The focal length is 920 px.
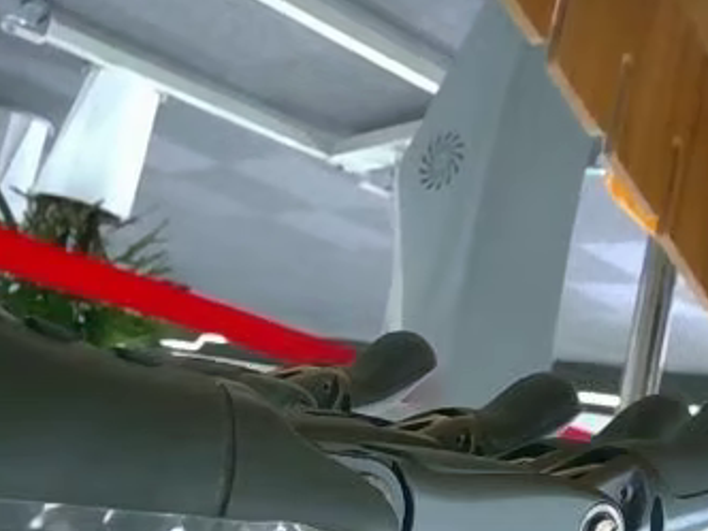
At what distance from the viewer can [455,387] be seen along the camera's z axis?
1.22 meters

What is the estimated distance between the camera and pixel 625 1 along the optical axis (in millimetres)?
195

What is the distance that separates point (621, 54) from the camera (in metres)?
0.20

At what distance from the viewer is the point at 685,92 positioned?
0.686 ft

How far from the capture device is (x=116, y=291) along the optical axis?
995mm

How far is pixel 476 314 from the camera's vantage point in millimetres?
1259

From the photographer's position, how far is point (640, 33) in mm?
199

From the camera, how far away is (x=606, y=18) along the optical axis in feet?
0.63

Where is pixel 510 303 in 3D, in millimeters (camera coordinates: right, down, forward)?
(225, 54, 1293)

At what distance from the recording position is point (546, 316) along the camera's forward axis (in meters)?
1.33
